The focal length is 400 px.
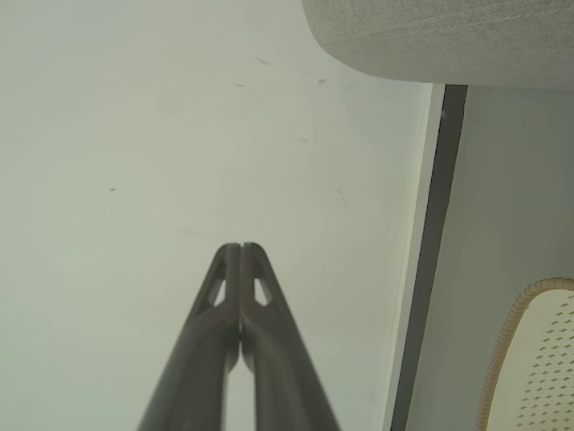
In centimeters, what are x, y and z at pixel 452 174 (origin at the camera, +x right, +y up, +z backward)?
(29.0, 7.2, -72.8)

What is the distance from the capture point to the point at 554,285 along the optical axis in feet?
1.283

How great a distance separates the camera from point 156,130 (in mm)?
594

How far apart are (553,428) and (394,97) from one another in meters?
0.516

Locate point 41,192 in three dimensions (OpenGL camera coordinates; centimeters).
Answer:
(-38.4, 3.7, -58.5)

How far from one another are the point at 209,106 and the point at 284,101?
4.52 inches

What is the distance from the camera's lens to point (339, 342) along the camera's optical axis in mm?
833

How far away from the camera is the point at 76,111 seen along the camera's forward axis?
558 millimetres

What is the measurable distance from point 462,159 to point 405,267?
22.3cm

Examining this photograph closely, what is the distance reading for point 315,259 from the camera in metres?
0.741

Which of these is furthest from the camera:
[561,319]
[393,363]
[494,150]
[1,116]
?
[393,363]

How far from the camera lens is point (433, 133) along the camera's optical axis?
2.248 ft

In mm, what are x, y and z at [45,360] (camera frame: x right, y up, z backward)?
(-461, -275, -692)

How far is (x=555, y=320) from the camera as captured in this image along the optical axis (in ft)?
1.410

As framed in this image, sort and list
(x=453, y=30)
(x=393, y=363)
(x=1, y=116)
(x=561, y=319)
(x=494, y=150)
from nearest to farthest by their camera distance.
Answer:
(x=453, y=30) → (x=561, y=319) → (x=1, y=116) → (x=494, y=150) → (x=393, y=363)

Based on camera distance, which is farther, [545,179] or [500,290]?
[500,290]

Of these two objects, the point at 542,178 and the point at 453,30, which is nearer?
the point at 453,30

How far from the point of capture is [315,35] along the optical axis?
1.421ft

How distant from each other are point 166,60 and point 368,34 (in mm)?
345

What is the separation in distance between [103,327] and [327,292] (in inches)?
17.02

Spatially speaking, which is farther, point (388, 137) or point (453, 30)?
point (388, 137)

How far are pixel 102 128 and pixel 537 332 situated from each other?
621 mm

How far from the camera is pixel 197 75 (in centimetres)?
58.1
